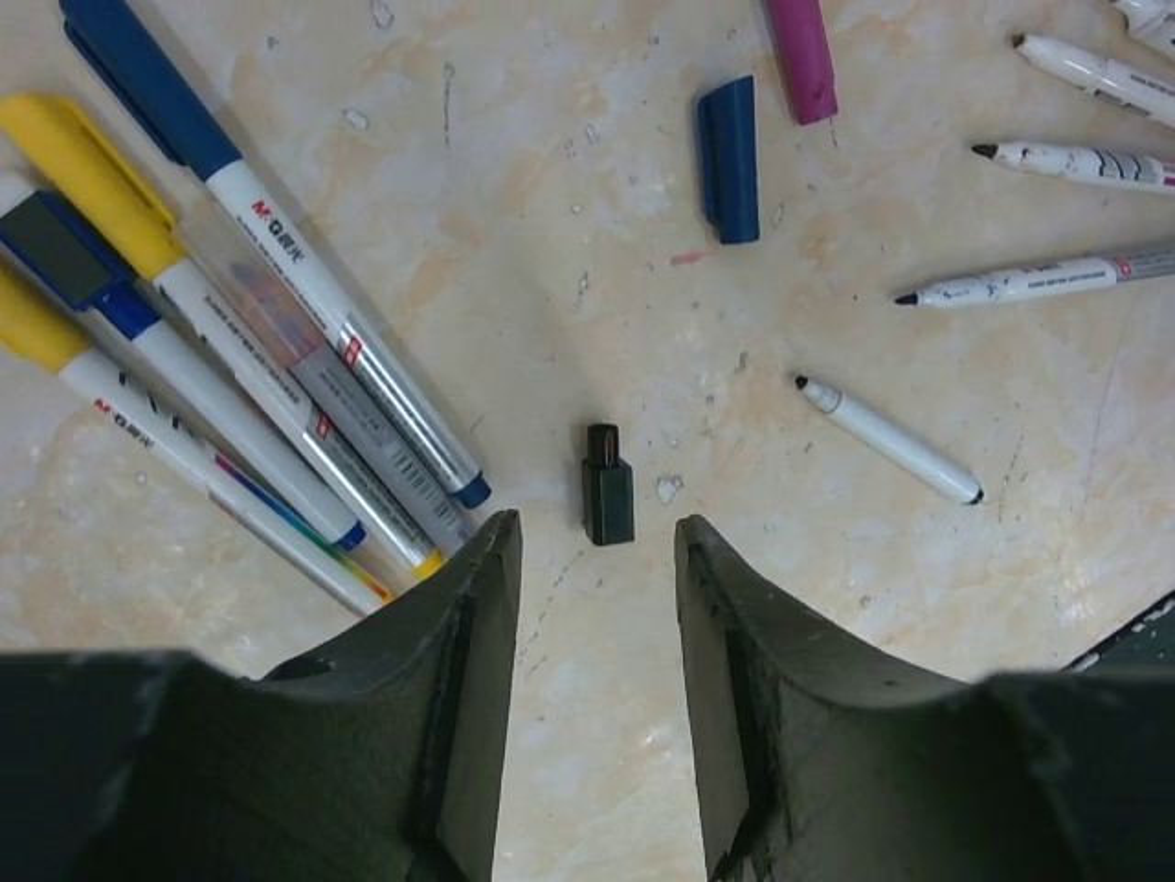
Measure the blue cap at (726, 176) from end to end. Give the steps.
True size ~ 4.0 cm
Endpoints: (723, 84), (729, 244)
Size in the image = sqrt((729 - 723)**2 + (244 - 84)**2) = 160 px
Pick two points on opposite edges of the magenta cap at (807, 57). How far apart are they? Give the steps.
True size ~ 1.2 cm
Endpoints: (780, 64), (828, 52)
Size in the image = sqrt((828 - 780)**2 + (64 - 52)**2) = 49 px
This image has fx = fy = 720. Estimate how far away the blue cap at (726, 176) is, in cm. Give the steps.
Distance = focal length * true size / size in the image = 720 * 4.0 / 160 = 18.0 cm
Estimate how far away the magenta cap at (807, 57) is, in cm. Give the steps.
Distance = focal length * true size / size in the image = 720 * 1.2 / 49 = 17.6 cm
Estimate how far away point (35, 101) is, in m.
0.144
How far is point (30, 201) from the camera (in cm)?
14.6
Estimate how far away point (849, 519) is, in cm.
24.0
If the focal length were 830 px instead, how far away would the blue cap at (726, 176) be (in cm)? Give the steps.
Distance = focal length * true size / size in the image = 830 * 4.0 / 160 = 20.8 cm
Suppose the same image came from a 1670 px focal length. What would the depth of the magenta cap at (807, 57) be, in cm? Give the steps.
Distance = focal length * true size / size in the image = 1670 * 1.2 / 49 = 40.9 cm
